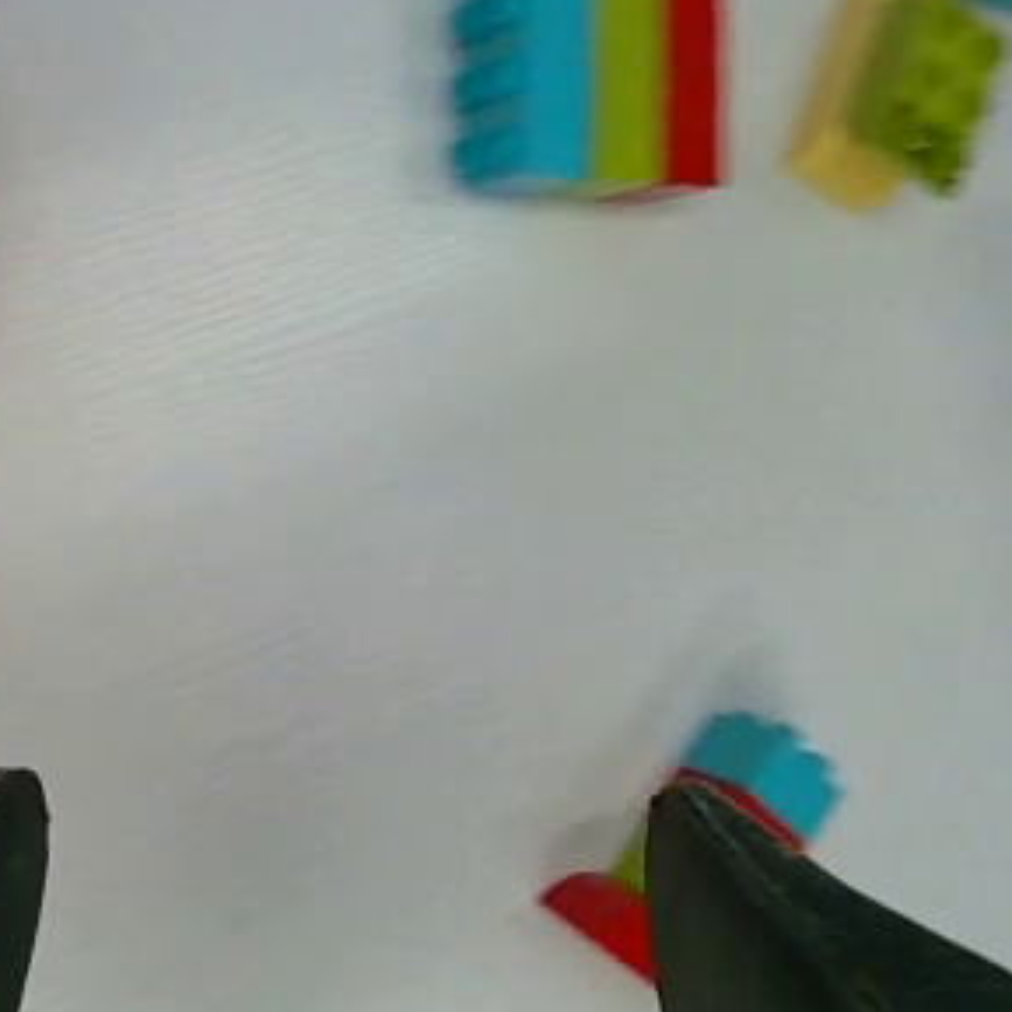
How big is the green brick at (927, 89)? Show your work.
True size ~ 4.7 cm
Edge pixels: (900, 161), (962, 1)
Size in the image = sqrt((962 - 900)**2 + (161 - 1)**2) = 172 px
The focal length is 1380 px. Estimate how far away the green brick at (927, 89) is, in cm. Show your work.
Distance from the camera = focal length * true size / size in the image = 1380 * 4.7 / 172 = 37.7 cm
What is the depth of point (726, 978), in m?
0.112
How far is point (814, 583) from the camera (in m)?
0.418
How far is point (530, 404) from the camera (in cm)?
36.6
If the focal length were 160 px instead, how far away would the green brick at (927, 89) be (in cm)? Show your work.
Distance from the camera = focal length * true size / size in the image = 160 * 4.7 / 172 = 4.4 cm
